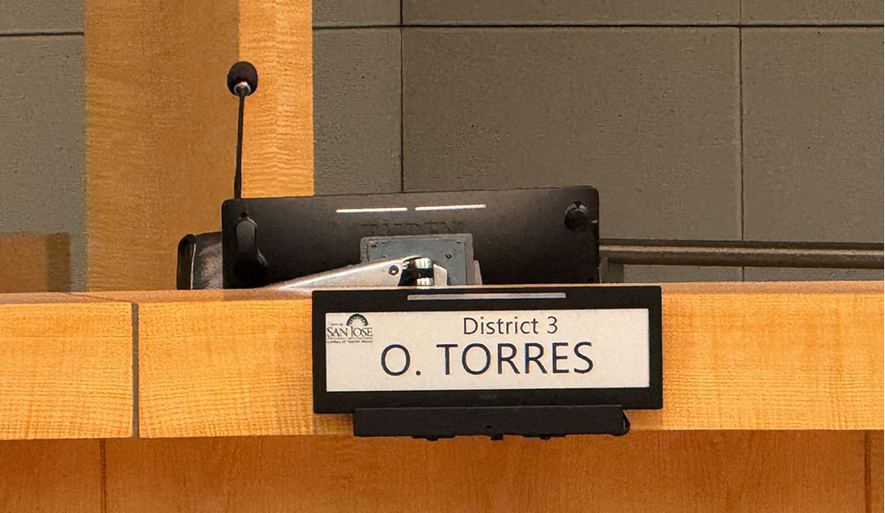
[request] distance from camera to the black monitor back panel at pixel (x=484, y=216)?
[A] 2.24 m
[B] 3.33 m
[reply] A
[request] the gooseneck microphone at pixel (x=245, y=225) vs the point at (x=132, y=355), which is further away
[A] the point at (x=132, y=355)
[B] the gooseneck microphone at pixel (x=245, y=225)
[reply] B
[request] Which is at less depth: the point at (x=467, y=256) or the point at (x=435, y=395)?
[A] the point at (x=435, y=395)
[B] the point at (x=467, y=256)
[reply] A
